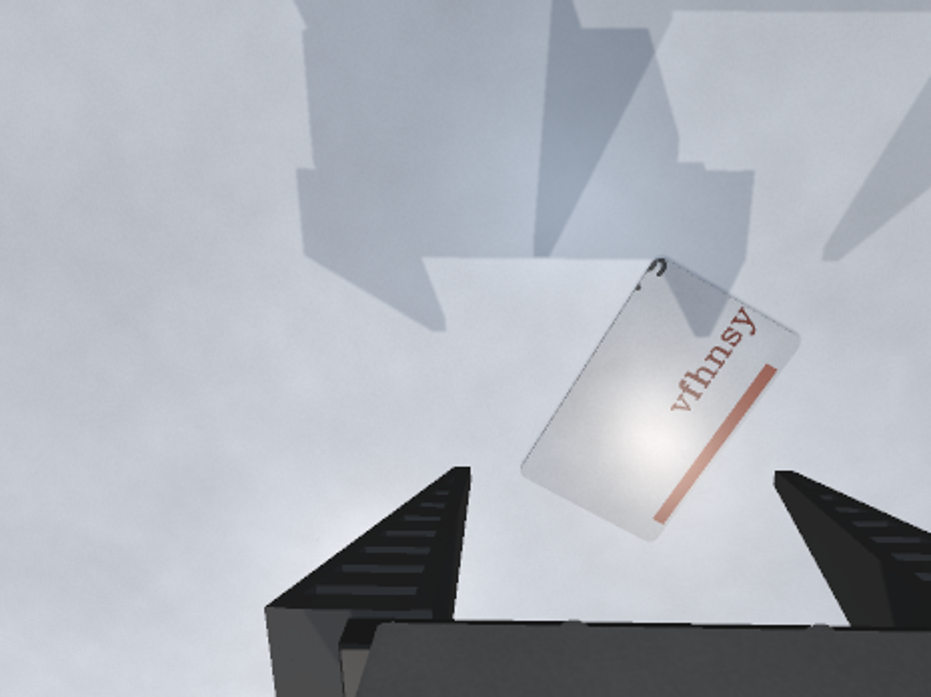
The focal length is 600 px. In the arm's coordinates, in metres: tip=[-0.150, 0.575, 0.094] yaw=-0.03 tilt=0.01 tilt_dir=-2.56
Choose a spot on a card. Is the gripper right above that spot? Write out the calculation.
Card: pixel (659, 401)
Where the gripper would land: (602, 401)
Offset right in the picture ≈ 0.018 m
Offset up in the picture ≈ 0.001 m
Picture right, in the arm's axes = (cos(yaw), sin(yaw)) = (cos(-0.03), sin(-0.03)) = (1.000, -0.030)
Picture up, in the arm's axes = (-sin(yaw), cos(yaw)) = (0.030, 1.000)
Move = offset right * picture right + offset up * picture up = 0.018 * (1.000, -0.030) + 0.001 * (0.030, 1.000) = (0.018, 0.000) m
Target = tip + move = (-0.150, 0.575) + (0.018, 0.000) = (-0.132, 0.575) m
Length of the move = sqrt(0.018^2 + 0.000^2) = 0.018 m
Lined up (within 0.02 m)? 0.018 < 0.02, so yes
